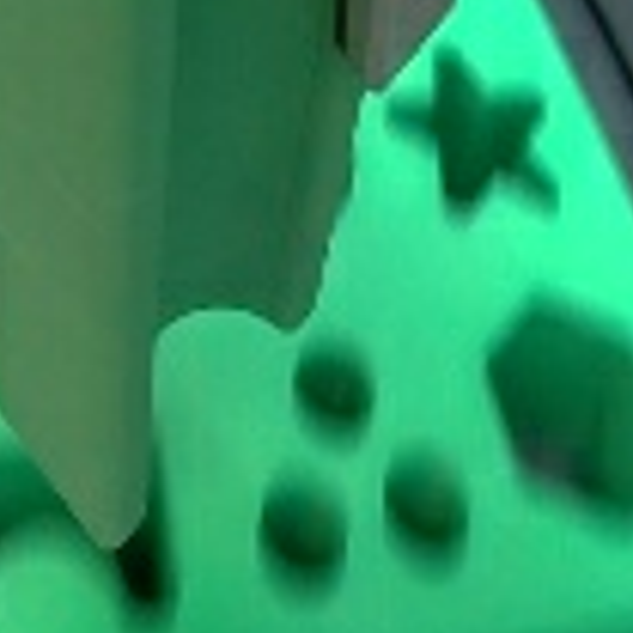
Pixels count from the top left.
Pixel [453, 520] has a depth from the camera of 250 millimeters.
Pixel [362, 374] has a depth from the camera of 258 millimeters.
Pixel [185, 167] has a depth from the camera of 159 millimeters.
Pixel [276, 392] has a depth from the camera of 246 millimeters.
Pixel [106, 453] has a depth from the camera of 153 millimeters.
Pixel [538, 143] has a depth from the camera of 307 millimeters.
